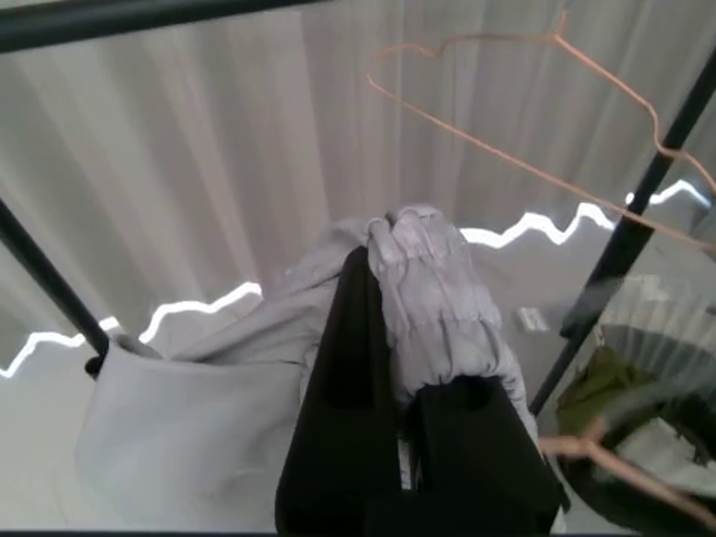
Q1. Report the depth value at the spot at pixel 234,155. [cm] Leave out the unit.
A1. 113.8

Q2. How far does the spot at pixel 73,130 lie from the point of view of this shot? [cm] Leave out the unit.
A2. 98.8

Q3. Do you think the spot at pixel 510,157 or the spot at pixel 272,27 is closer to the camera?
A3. spot at pixel 272,27

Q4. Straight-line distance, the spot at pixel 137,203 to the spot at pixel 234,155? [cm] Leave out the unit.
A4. 27.4

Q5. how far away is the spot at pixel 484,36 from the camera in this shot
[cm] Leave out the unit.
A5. 106.0

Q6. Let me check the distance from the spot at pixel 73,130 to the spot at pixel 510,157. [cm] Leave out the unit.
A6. 108.6

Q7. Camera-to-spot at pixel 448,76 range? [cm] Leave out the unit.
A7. 113.3

